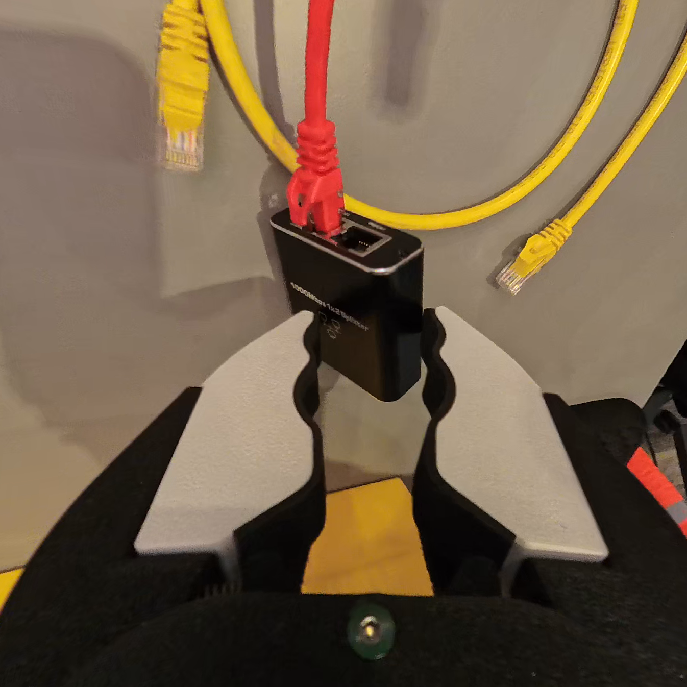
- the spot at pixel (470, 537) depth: 65 millimetres.
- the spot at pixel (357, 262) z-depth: 117 millimetres.
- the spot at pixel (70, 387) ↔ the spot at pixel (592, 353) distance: 283 millimetres.
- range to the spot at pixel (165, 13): 110 millimetres.
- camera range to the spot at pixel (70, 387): 166 millimetres.
